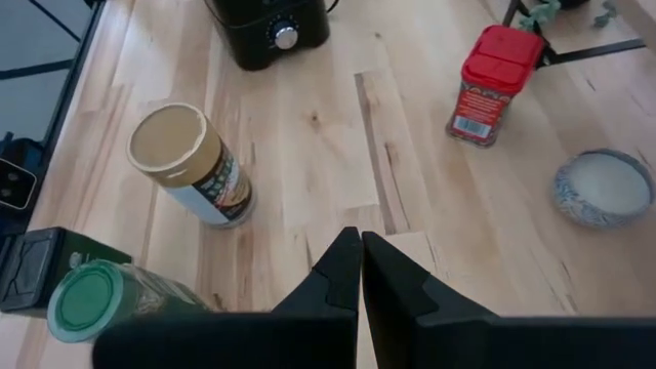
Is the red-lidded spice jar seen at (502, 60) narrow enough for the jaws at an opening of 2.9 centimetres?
no

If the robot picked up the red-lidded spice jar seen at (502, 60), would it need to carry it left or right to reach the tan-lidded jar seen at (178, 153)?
left

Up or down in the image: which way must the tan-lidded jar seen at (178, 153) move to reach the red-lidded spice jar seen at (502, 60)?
up

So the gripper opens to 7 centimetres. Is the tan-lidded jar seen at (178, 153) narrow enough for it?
yes

